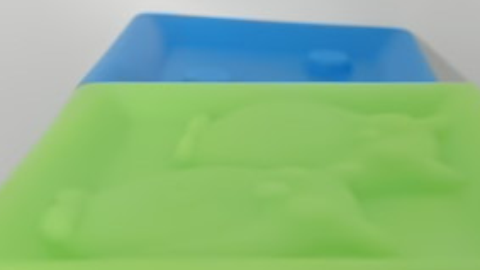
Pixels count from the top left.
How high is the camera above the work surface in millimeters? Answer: 158 millimetres
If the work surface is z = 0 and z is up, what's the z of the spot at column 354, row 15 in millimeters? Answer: 0 millimetres
